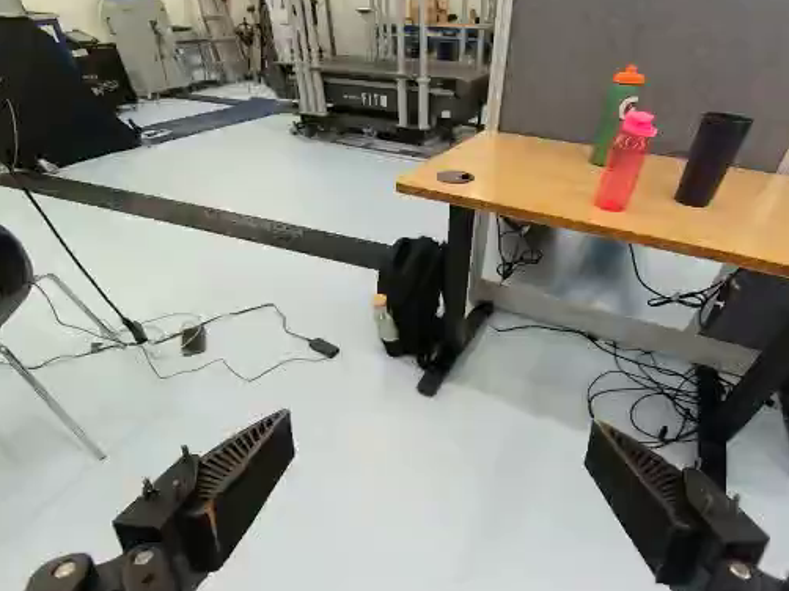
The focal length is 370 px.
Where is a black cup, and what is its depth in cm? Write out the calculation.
Pixel: (723, 132)
Opposite edges: (691, 148), (728, 167)
Size in the image = sqrt((728 - 691)^2 + (167 - 148)^2) = 42 px
Physical size ≈ 8.0 cm
Depth = focal length * physical size / size in the image = 370 * 8.0 / 42 = 70.5 cm
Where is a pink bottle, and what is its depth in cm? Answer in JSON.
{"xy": [618, 183], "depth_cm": 74.1}
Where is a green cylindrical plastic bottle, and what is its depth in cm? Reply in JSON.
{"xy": [624, 90], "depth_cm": 88.7}
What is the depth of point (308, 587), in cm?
85.5
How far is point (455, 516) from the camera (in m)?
0.98
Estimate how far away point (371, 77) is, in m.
3.01
